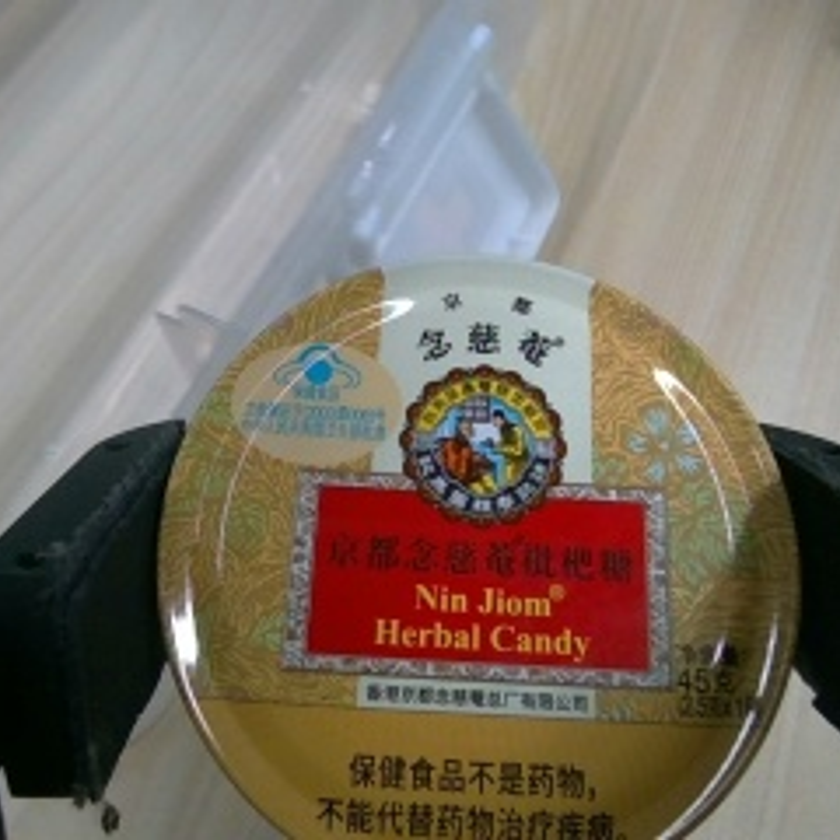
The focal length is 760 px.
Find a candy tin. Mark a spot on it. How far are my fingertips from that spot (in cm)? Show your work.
Where the fingertips would meet: at (460, 470), depth: about 11.4 cm
Candy tin: at (481, 547), depth: about 7.7 cm
Forward = object depth - fingertip depth = 7.7 - 11.4 = -3.7 cm
Right of the fingertips: about -0.1 cm
Down from the fingertips: about 0.5 cm
Straight-line distance = sqrt(forward^2 + right^2 + down^2) = sqrt((-3.7)^2 + (-0.1)^2 + 0.5^2) = 3.7 cm
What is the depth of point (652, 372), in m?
0.082
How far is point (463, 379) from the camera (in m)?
0.081
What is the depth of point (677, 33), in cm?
30.8
